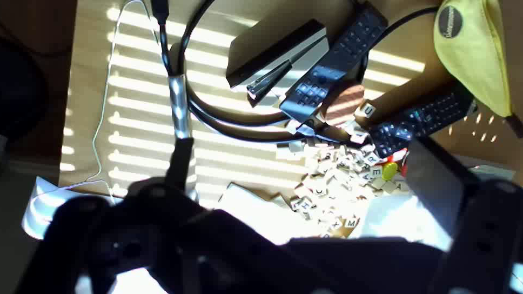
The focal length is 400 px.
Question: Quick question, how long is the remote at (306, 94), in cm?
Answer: 17.7 centimetres

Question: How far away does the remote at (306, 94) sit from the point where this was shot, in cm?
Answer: 53.5 centimetres

